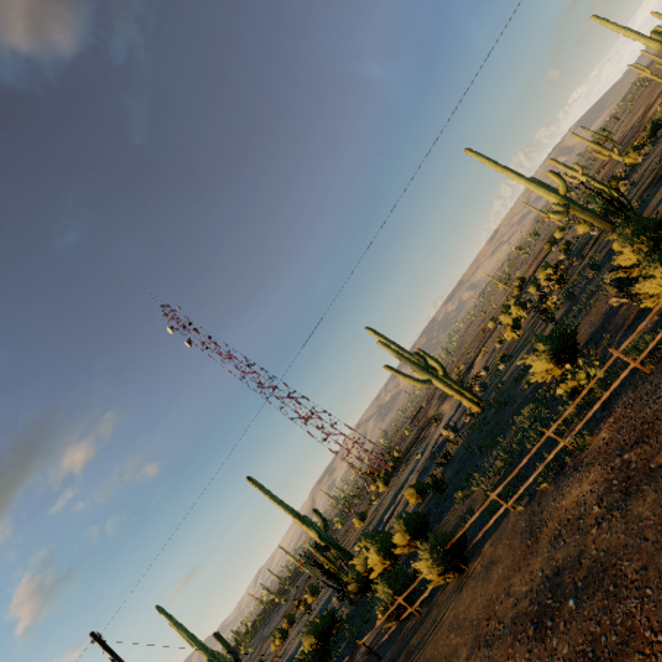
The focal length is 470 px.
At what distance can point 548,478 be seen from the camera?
12481 mm

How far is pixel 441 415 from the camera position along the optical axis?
7434 cm

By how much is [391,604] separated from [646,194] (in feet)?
96.2

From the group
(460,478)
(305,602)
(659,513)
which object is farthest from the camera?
(305,602)

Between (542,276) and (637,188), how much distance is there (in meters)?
19.9

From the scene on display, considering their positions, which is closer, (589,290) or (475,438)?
(589,290)

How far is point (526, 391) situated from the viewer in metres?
23.5

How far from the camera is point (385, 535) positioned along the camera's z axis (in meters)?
23.3

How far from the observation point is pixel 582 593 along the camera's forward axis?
24.8 feet

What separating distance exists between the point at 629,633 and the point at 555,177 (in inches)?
1078

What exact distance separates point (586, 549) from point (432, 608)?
780cm

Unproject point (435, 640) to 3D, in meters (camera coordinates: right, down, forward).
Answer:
(2.83, 8.34, 12.39)

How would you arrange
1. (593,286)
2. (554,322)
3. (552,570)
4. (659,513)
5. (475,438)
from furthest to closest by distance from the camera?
(554,322), (475,438), (593,286), (552,570), (659,513)

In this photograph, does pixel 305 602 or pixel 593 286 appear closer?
pixel 593 286

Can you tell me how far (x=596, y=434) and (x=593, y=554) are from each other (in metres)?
4.20

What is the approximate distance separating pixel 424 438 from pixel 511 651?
67.1 metres

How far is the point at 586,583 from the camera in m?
7.66

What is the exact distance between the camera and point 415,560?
2056 centimetres

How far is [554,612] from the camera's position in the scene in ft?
26.0

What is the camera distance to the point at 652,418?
9.44 m

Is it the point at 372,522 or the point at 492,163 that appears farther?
the point at 372,522

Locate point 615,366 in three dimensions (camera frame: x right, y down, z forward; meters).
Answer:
(8.25, 1.07, 13.75)

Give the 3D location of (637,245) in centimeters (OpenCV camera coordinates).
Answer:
(1039, -285, 1623)
